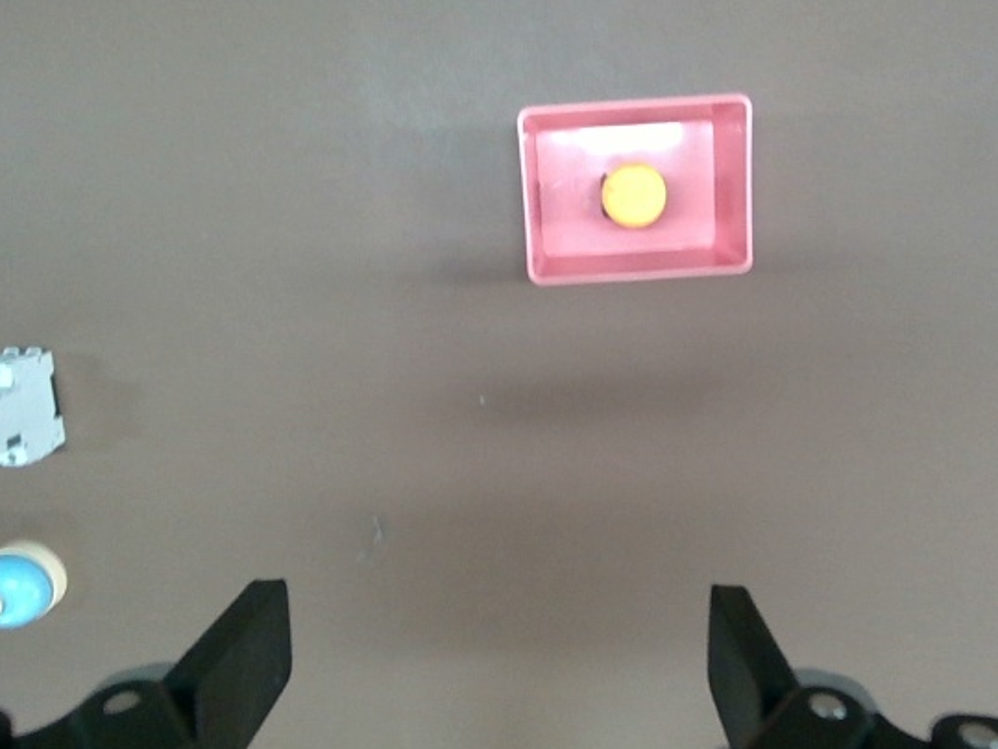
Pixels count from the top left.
> I want to know how far the yellow button is from the camera. [millimetres]
441
> Check whether the width of the yellow button is under 20 mm. Write 1 for yes and 0 for no.
0
